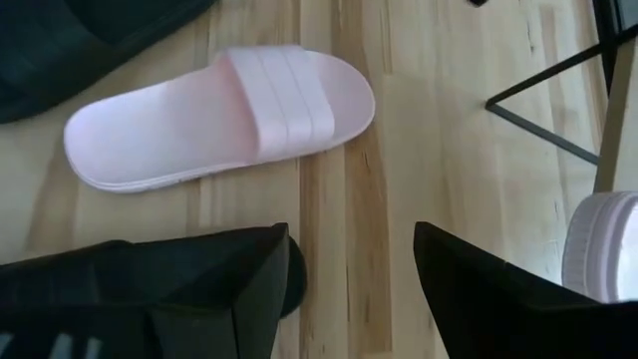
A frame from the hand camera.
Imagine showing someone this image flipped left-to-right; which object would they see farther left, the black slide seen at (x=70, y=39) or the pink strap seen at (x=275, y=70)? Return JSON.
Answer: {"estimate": "the pink strap"}
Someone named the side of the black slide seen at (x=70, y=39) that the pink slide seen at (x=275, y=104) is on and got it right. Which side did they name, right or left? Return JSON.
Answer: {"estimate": "right"}
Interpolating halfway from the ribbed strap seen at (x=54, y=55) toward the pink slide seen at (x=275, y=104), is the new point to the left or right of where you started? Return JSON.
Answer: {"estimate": "right"}
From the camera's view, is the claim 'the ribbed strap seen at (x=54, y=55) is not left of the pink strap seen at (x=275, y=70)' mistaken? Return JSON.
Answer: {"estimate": "yes"}
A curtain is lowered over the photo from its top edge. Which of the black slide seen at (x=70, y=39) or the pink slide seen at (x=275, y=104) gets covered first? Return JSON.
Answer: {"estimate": "the black slide"}
